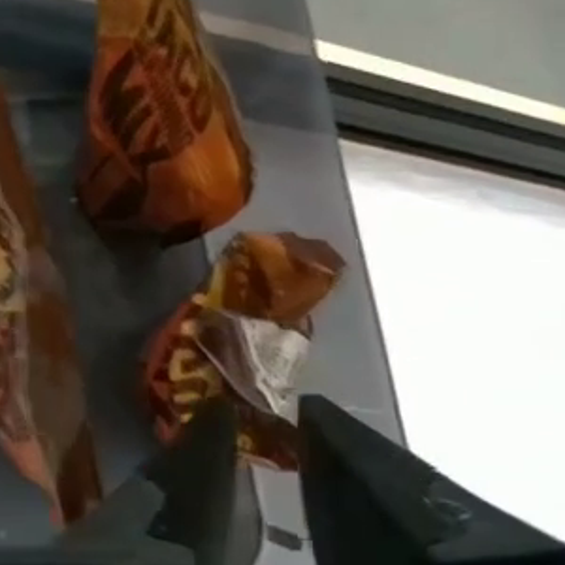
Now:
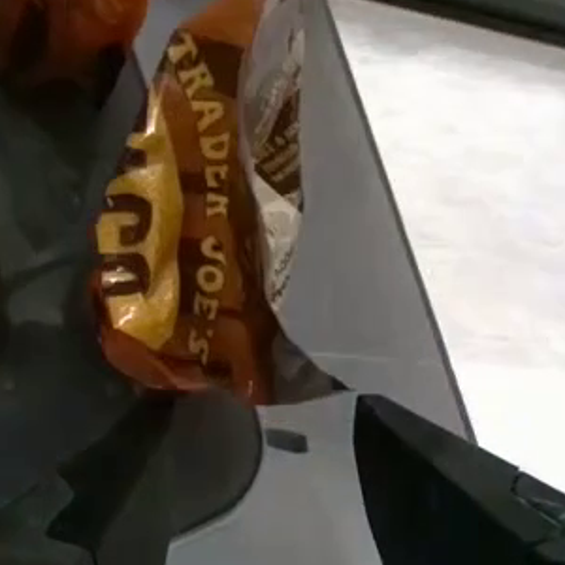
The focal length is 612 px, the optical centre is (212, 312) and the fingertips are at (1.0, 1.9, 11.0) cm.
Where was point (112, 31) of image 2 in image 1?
[194, 216]
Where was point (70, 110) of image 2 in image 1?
[138, 241]
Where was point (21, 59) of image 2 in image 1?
[114, 211]
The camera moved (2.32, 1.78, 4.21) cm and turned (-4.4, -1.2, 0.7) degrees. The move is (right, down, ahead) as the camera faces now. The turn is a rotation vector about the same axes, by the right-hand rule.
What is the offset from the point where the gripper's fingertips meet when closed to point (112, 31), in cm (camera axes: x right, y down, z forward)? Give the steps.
Same point in image 1: (194, 216)
Lens distortion: small
Without the rotation = (194, 216) rotated by (4.4, 1.2, -0.7) degrees = (205, 167)
Disparity in y = 167 - 31 = 136 px
Pixels from centre = 167 - 312 = -145 px
Depth = (focal length × move down - pixels from centre × move ahead) / disparity = (612 × 1.78 - (-145) × 4.21) / 136 = (1089.36 - (-610.45)) / 136 = 1699.81 / 136 = 12.5 cm
Right of the camera = (x - centre x) × depth / focal length = (112 - 212) × 12.5 / 612 = -2.0 cm
Down from the camera = (y - centre y) × depth / focal length = (31 - 312) × 12.5 / 612 = -5.7 cm
Offset = (right, down, depth) - fingertips = (-2.0, -5.7, 12.5) - (1.0, 1.9, 11.0) = (-3.0, -7.6, 1.5) cm
Would the fingertips close on that exact spot? no
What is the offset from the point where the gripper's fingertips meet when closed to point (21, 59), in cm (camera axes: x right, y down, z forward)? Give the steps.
Same point in image 1: (114, 211)
Lens distortion: small
Without the rotation = (114, 211) rotated by (4.4, 1.2, -0.7) degrees = (124, 164)
Disparity in y = 164 - 59 = 105 px
Pixels from centre = 164 - 312 = -148 px
Depth = (focal length × move down - pixels from centre × move ahead) / disparity = (612 × 1.78 - (-148) × 4.21) / 105 = (1089.36 - (-623.08)) / 105 = 1712.44 / 105 = 16.3 cm
Right of the camera = (x - centre x) × depth / focal length = (21 - 212) × 16.3 / 612 = -5.1 cm
Down from the camera = (y - centre y) × depth / focal length = (59 - 312) × 16.3 / 612 = -6.7 cm
Offset = (right, down, depth) - fingertips = (-5.1, -6.7, 16.3) - (1.0, 1.9, 11.0) = (-6.1, -8.6, 5.3) cm
Would the fingertips close on that exact spot? no
